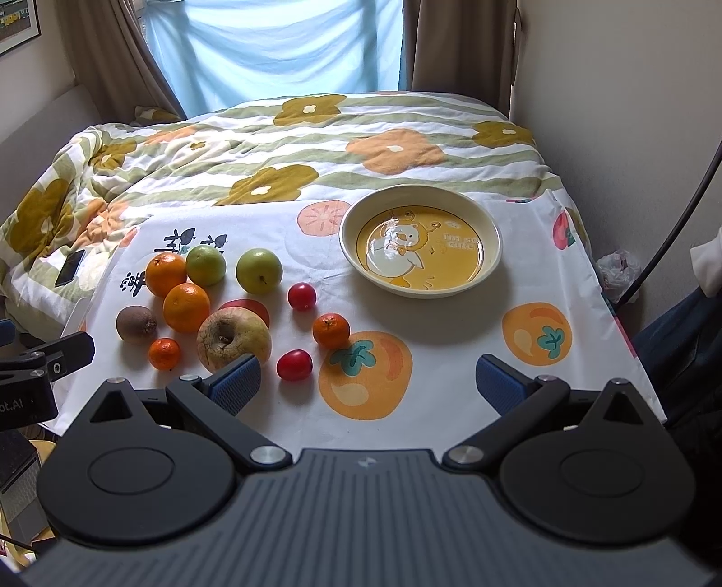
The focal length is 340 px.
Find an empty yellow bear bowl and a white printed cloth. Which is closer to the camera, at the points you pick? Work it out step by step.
Empty yellow bear bowl: at (422, 201), depth ≈ 46.3 cm
White printed cloth: at (451, 361), depth ≈ 31.9 cm
Compare the depths: 31.9 < 46.3
Closer to the camera: white printed cloth
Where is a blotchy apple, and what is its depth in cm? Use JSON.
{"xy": [233, 337], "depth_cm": 28.3}
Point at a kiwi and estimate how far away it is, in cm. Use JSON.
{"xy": [136, 323], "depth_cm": 31.9}
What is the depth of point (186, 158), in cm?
99.5
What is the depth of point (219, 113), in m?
1.207
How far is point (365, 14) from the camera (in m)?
1.215
